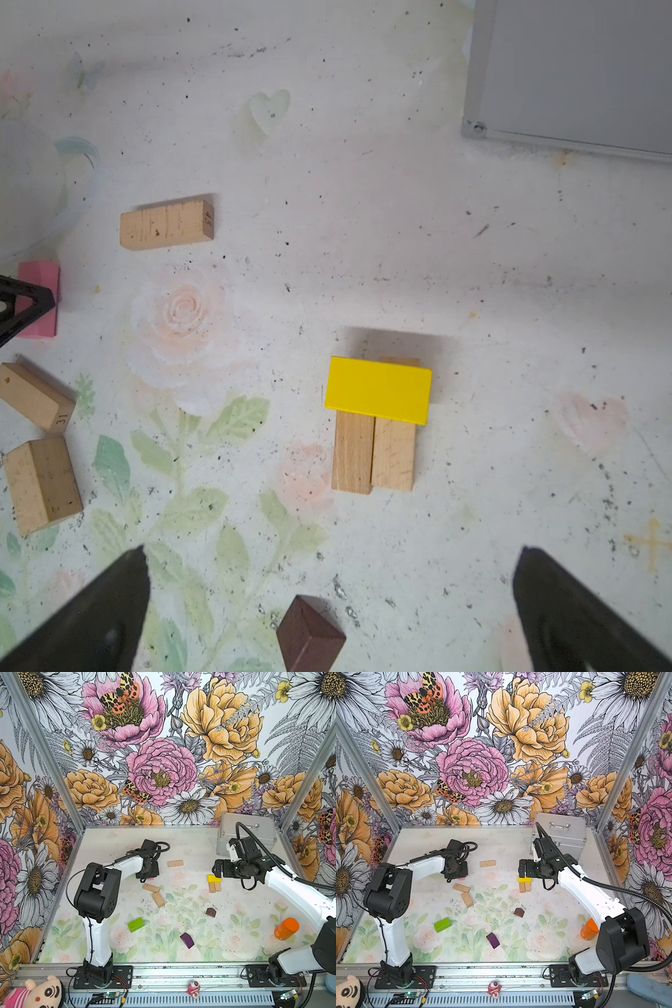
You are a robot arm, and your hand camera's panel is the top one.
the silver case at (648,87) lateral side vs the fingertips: Right.
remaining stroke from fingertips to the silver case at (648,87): 14.3 cm.
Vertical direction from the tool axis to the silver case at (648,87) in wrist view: Up.
